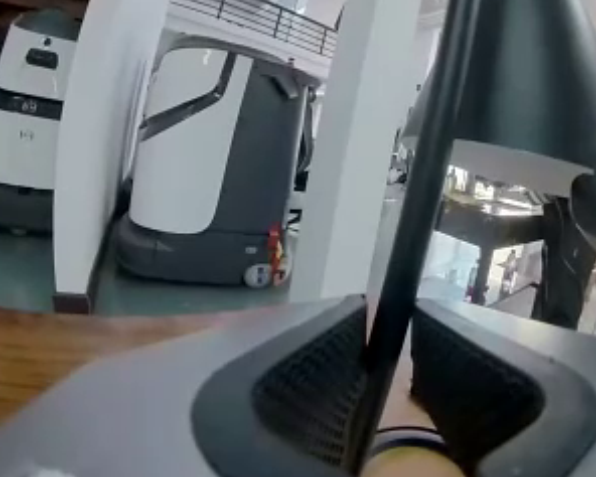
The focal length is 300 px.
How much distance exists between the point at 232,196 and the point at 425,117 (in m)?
1.284

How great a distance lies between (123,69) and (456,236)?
5.626ft

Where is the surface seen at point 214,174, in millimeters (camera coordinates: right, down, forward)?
(-350, -253, 1273)

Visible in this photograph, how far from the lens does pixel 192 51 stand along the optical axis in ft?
3.583

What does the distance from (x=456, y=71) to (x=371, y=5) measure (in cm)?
105.5

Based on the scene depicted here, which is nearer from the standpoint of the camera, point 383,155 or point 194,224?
point 383,155

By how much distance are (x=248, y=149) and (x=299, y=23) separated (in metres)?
5.884

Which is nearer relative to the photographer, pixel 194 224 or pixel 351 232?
pixel 351 232

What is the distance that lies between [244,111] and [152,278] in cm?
83.1

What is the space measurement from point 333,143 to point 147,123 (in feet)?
2.605

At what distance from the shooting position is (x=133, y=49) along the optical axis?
140.9 cm

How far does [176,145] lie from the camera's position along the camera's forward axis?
1.206 meters

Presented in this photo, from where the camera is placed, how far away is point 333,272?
3.629 ft

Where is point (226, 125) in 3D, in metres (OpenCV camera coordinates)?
(-0.308, -0.444, 1.216)

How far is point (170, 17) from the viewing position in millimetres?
4825

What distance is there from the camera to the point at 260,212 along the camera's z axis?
138.3 cm

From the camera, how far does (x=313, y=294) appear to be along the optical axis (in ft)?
3.860

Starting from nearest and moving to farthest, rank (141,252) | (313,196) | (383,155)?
1. (383,155)
2. (313,196)
3. (141,252)

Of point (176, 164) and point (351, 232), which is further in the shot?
point (176, 164)

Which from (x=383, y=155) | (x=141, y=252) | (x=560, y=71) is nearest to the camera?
(x=560, y=71)

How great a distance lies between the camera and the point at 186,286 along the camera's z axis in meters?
1.421

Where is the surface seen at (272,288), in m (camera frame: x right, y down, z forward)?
(-0.119, 0.236, 1.507)

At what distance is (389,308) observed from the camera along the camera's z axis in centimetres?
10.2
